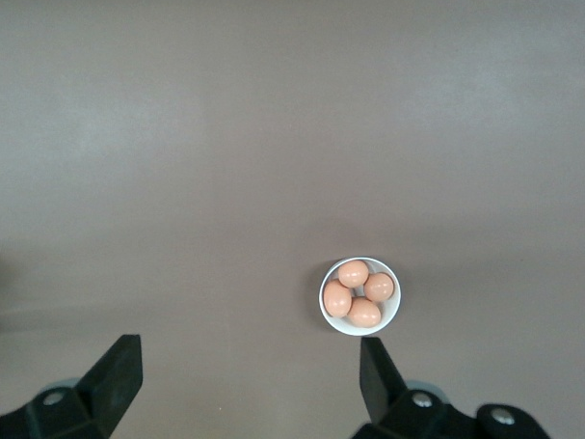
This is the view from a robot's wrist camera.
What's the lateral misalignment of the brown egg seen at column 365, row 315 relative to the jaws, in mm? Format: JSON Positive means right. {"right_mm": 136}
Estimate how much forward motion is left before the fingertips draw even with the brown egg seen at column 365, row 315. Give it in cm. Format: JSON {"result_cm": 34.7}
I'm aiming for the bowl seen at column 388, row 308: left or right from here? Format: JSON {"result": "right"}
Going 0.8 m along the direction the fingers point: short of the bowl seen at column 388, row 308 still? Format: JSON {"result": false}
